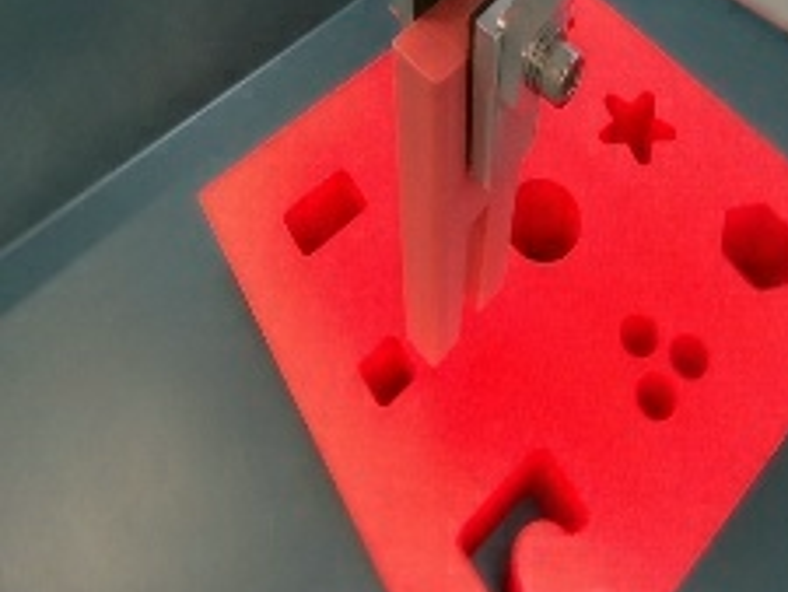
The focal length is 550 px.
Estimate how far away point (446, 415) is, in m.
0.21
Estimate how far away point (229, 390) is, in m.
0.27
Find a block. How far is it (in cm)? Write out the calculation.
Position in the image: (674, 299)
Opposite edges: (347, 504), (707, 93)
Size in the image = √((707 - 347)² + (504 - 93)²) = 546 px
Real size ≈ 22.6 cm
Distance from the camera = focal length · real size / size in the image = 550 · 22.6 / 546 = 22.8 cm
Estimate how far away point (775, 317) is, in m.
0.22
